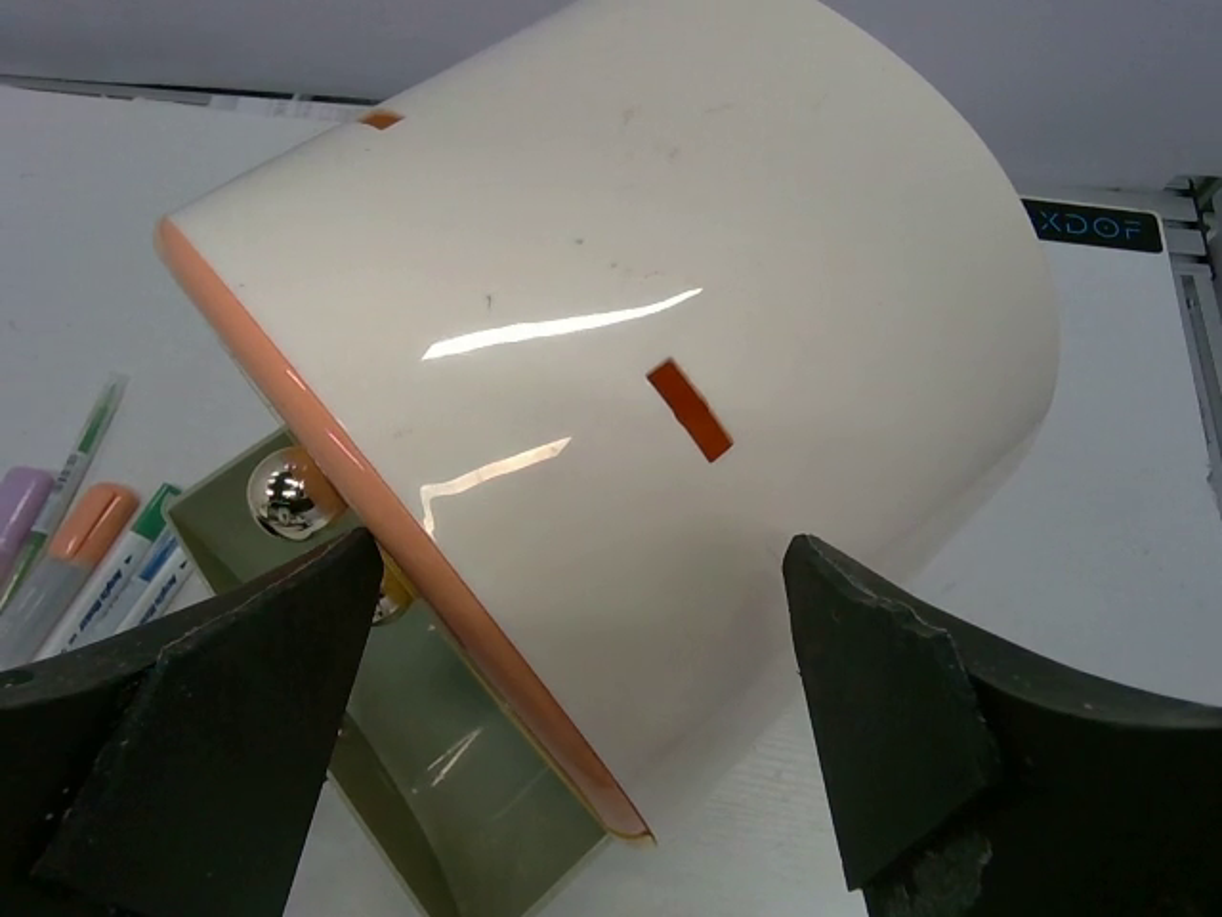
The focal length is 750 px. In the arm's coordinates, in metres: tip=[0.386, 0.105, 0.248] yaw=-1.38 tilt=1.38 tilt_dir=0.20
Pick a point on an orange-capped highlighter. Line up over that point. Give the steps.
Orange-capped highlighter: pixel (104, 511)
Going straight down, the gripper lands at: (579, 553)
Error right in the picture ~ -0.270 m
Error up in the picture ~ 0.107 m
Picture right, in the arm's axes = (cos(yaw), sin(yaw)) = (cos(-1.38), sin(-1.38)) = (0.190, -0.982)
Picture up, in the arm's axes = (-sin(yaw), cos(yaw)) = (0.982, 0.190)
Move = error right * picture right + error up * picture up = -0.270 * (0.190, -0.982) + 0.107 * (0.982, 0.190) = (0.054, 0.285) m
Target = tip + move = (0.386, 0.105) + (0.054, 0.285) = (0.440, 0.390) m
Length of the move = sqrt(0.054**2 + 0.285**2) = 0.290 m
Lined up before the move (within 0.02 m)? 0.290 >= 0.02, so no
